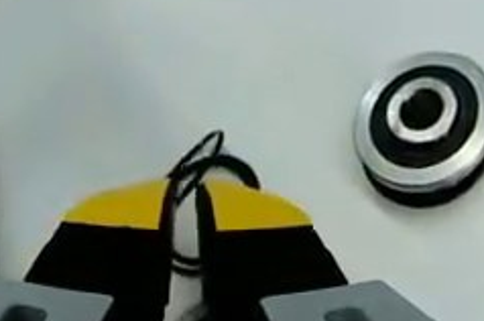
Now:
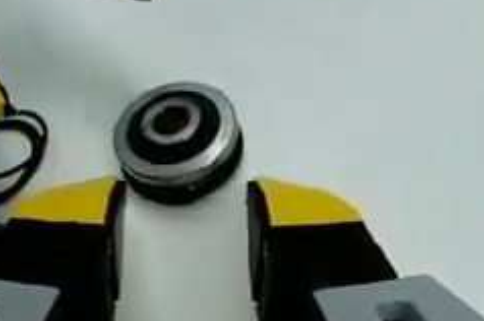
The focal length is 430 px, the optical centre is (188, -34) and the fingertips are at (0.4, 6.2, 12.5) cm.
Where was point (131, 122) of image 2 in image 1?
[372, 118]
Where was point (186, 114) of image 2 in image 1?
[438, 100]
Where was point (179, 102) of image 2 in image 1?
[428, 83]
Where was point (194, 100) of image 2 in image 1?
[444, 78]
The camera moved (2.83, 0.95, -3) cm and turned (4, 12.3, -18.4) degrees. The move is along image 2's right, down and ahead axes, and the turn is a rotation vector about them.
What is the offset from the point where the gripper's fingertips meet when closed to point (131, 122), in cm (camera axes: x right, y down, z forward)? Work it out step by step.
In image 1: (372, 118)
Lens distortion: too large to triangulate
Depth by eye ≈ 14.0 cm
Right of the camera ≈ -2.0 cm
Down from the camera ≈ 5.4 cm
Offset = (right, down, depth) − fingertips = (-2.0, 5.4, 14.0) − (0.4, 6.2, 12.5) = (-2.4, -0.8, 1.5) cm
If I closed now, would that point be between the fingertips? maybe
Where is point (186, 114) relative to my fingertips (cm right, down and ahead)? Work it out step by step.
In image 1: (438, 100)
Lens distortion: too large to triangulate
Depth by eye ≈ 13.7 cm
Right of the camera ≈ -0.1 cm
Down from the camera ≈ 4.9 cm
Offset = (right, down, depth) − fingertips = (-0.1, 4.9, 13.7) − (0.4, 6.2, 12.5) = (-0.5, -1.3, 1.2) cm
If I closed now, would that point be between the fingertips? maybe
